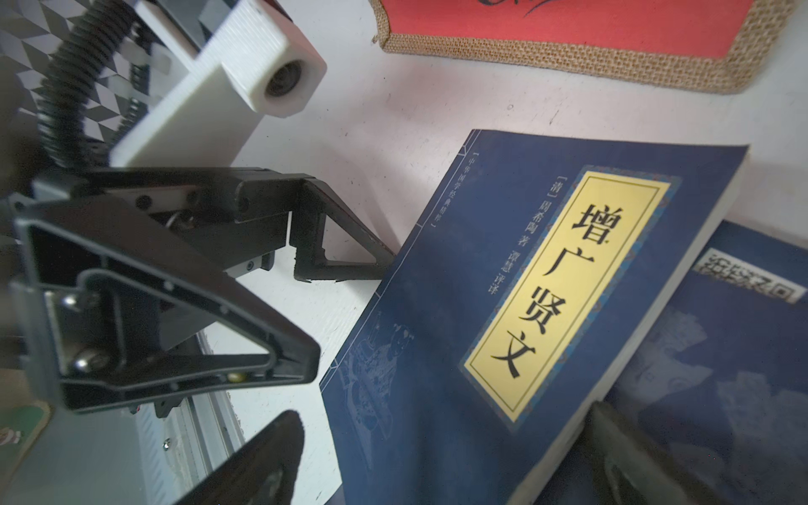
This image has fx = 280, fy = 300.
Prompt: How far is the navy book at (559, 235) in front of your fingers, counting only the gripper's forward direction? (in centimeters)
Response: 4.2 centimeters more.

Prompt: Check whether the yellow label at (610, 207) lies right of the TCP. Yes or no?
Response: yes

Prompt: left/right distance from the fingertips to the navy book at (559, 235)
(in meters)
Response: For the navy book at (559, 235): 0.054 meters to the right.

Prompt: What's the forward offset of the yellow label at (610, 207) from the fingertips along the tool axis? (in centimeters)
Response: Close to 3.8 centimeters.

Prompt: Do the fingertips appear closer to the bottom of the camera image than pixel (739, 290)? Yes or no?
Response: Yes.

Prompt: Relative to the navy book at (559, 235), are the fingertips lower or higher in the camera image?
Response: In the camera image, the fingertips appear lower than the navy book at (559, 235).

